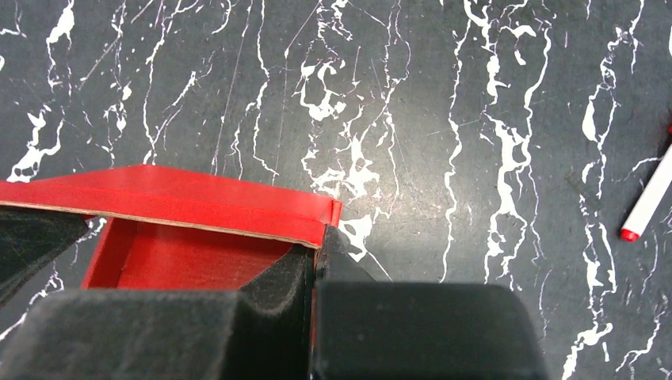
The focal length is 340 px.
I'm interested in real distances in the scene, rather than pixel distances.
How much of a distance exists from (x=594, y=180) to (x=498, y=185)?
0.214 feet

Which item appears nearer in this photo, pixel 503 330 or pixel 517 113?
pixel 503 330

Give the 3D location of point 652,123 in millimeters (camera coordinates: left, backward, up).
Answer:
(-214, -231, 48)

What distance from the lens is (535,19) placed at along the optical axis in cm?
23.9

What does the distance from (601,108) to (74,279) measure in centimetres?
36.7

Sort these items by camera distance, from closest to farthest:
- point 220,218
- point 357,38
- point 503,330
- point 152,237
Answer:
point 503,330
point 220,218
point 152,237
point 357,38

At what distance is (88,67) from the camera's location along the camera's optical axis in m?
0.234

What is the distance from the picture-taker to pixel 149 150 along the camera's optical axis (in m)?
0.228

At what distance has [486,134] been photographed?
0.230 metres

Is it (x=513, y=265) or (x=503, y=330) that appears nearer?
(x=503, y=330)

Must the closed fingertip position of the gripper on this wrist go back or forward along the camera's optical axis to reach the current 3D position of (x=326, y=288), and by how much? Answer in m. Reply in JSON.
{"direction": "back", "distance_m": 0.114}

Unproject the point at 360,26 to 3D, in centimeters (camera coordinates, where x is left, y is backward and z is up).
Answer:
(-1.7, -23.8, 11.6)

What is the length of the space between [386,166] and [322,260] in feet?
0.444

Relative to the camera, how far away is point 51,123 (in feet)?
0.754

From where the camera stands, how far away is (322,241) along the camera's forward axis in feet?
0.386

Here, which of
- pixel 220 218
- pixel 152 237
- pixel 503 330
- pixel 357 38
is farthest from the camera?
pixel 357 38

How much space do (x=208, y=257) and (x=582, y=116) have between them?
0.868 feet

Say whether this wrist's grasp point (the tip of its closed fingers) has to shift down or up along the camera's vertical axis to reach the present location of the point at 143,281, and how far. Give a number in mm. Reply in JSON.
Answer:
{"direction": "down", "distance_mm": 37}

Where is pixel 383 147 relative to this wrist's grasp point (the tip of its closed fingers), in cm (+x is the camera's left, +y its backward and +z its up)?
(-3.9, -7.9, 4.8)

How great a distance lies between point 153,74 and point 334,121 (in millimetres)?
129

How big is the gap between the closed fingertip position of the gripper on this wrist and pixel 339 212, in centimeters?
7.1

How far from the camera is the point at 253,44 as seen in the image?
237 millimetres

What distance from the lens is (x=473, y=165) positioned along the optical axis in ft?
0.745

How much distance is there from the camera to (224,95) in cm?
23.2

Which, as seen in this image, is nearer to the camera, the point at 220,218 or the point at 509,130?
the point at 220,218

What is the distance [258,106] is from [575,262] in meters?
0.232

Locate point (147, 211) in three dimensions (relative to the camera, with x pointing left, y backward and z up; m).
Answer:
(0.063, -0.114, -0.006)
